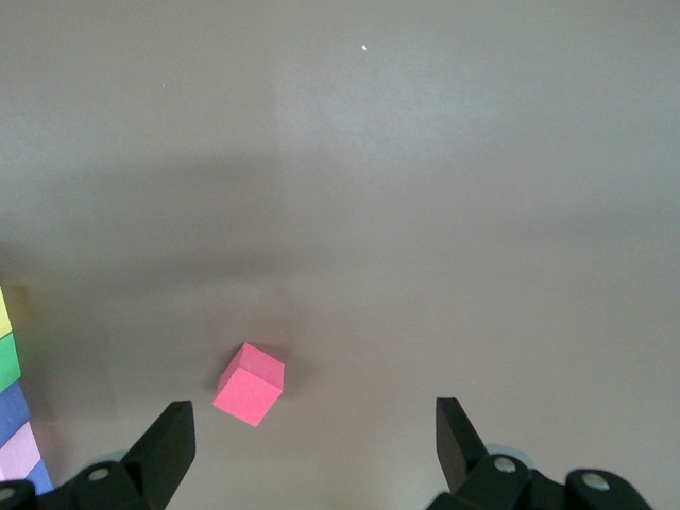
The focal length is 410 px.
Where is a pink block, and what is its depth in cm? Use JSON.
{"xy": [251, 383], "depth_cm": 47.6}
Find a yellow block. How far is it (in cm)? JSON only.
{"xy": [5, 326], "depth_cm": 48.6}
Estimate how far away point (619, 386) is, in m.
0.598
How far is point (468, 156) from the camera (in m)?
0.487
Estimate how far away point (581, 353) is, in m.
0.576
